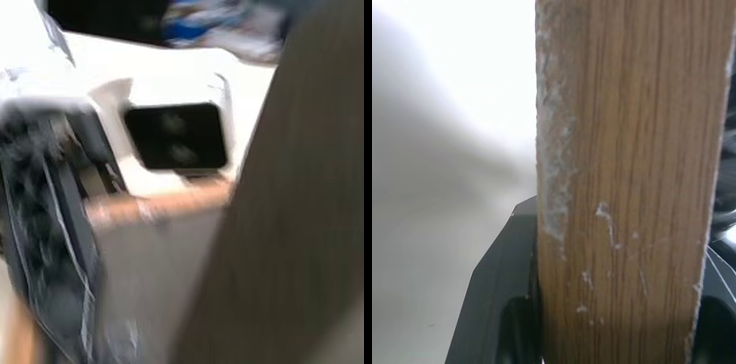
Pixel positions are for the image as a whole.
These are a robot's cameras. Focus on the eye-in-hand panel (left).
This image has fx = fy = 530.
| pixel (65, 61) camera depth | 25 cm |
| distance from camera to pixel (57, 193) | 19 cm |
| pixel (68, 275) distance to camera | 17 cm |
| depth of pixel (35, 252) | 17 cm |
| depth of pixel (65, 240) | 17 cm |
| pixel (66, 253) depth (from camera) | 17 cm |
